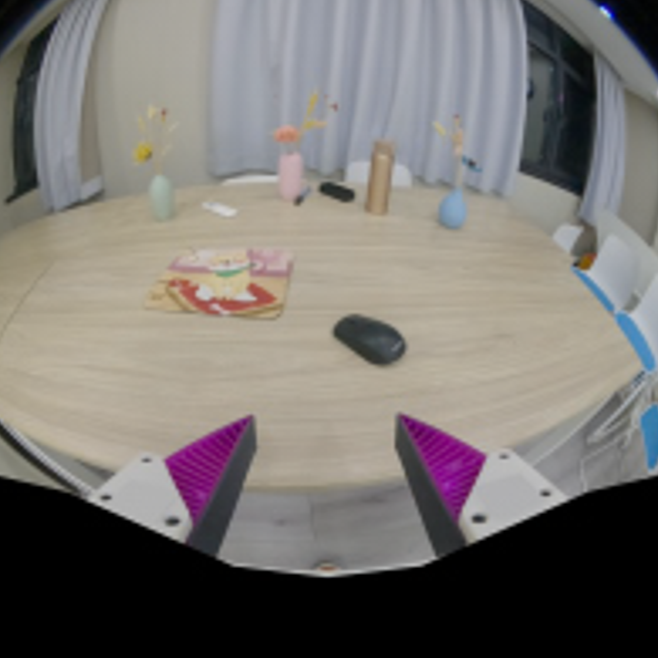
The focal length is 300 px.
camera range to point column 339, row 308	482 millimeters
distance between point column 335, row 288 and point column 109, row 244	622 millimeters
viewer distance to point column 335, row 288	521 millimeters
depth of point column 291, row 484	275 millimeters
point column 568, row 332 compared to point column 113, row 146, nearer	point column 568, row 332
